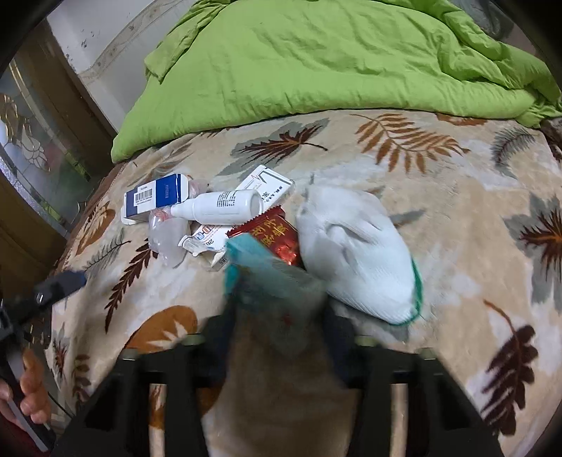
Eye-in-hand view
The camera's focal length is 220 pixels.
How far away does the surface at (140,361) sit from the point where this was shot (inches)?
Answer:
2.5 inches
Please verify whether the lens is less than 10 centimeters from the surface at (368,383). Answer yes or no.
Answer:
yes
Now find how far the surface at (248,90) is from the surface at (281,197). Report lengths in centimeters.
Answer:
26.7 centimeters
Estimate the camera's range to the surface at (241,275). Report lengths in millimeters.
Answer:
123 millimeters
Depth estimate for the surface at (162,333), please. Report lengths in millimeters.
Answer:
164 millimeters
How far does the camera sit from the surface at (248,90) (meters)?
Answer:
0.317 meters
